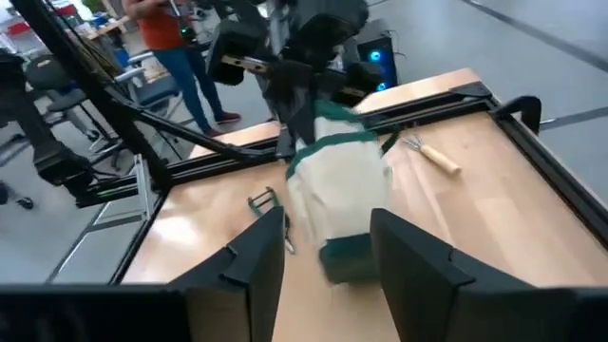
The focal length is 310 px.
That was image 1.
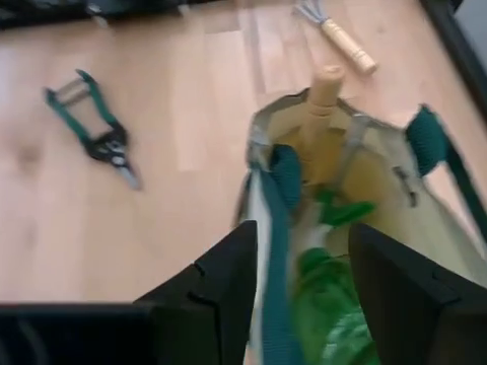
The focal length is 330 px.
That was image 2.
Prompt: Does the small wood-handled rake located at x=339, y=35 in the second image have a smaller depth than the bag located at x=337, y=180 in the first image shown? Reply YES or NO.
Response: NO

